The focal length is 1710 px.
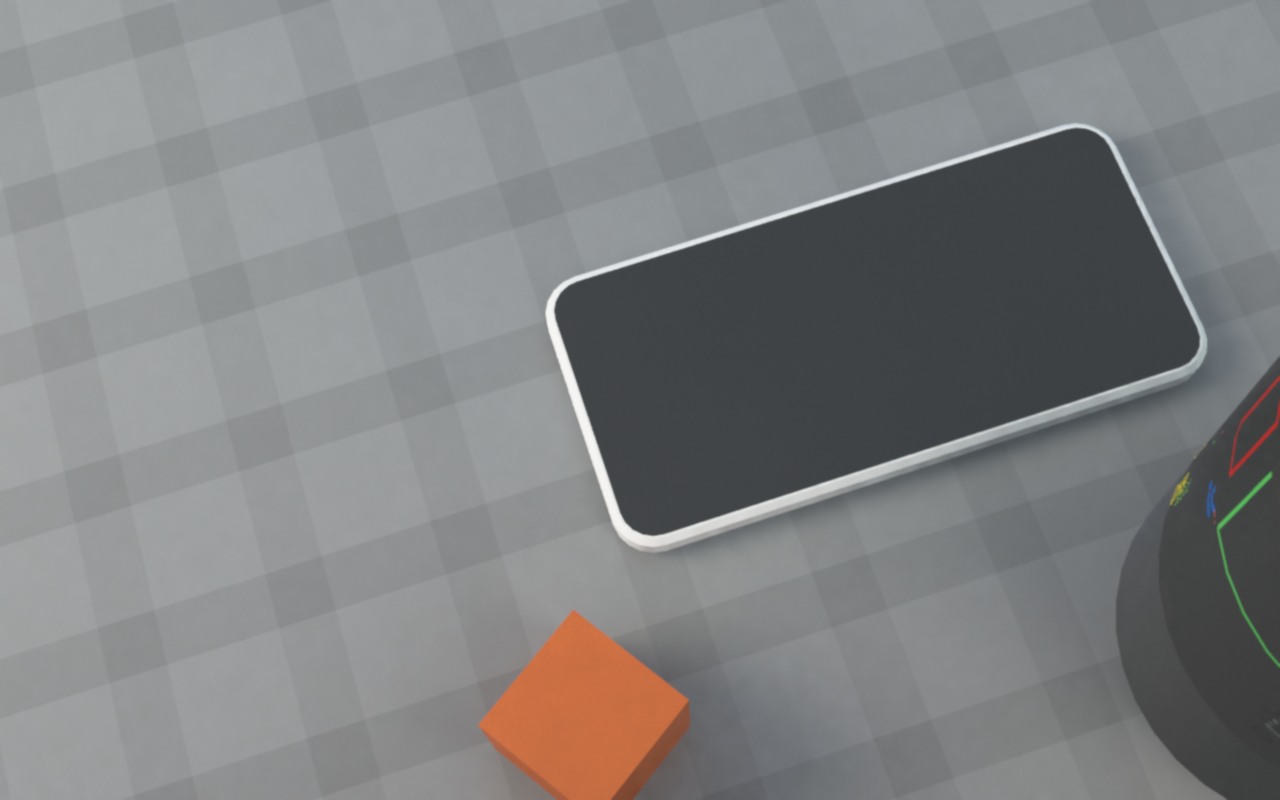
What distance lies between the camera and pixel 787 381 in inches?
15.89

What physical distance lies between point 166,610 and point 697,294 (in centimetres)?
14.5

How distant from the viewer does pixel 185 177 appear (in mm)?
438

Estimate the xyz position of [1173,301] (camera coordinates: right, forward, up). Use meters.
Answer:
(0.127, 0.407, 0.023)

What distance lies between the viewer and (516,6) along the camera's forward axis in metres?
0.452

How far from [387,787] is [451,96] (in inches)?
6.94

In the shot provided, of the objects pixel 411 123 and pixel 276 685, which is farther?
pixel 411 123

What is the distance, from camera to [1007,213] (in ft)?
1.368

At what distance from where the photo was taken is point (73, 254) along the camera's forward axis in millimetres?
432

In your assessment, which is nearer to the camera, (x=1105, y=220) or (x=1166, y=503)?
(x=1166, y=503)

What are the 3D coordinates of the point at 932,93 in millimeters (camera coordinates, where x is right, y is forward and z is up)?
(75, 439, 78)

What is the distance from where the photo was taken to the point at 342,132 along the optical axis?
0.441 meters

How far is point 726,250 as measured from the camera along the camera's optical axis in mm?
416

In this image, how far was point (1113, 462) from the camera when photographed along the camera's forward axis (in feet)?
1.320

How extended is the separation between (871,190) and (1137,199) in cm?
6.4

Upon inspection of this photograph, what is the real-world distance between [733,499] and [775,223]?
0.234 feet

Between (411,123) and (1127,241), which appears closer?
(1127,241)
